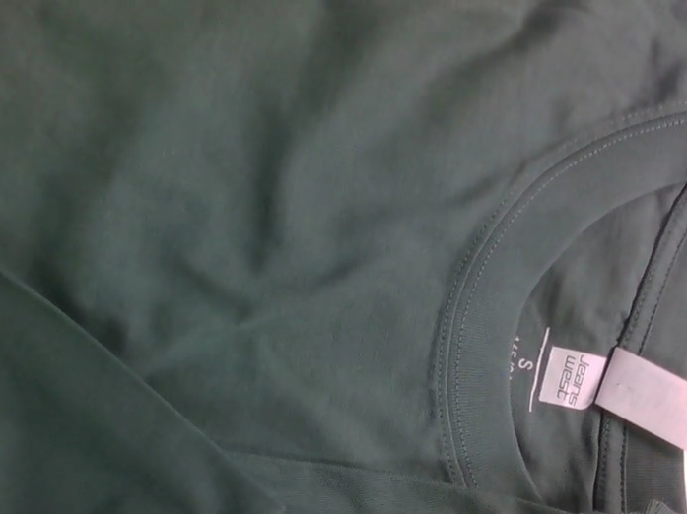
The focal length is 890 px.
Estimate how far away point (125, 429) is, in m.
0.29
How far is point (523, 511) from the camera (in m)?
0.30
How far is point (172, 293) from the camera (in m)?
0.29
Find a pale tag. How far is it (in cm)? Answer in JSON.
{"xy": [664, 410], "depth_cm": 31.0}
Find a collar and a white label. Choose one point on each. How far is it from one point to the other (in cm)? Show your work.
Collar: pixel (479, 315), depth ≈ 31.0 cm
White label: pixel (571, 379), depth ≈ 31.5 cm
Difference in the image plane ≈ 4.0 cm
Depth difference = 31.5 - 31.0 = 0.5 cm
Straight-line distance = √(difference in the image plane² + depth difference²) = √(4.0² + 0.5²) = 4.0 cm
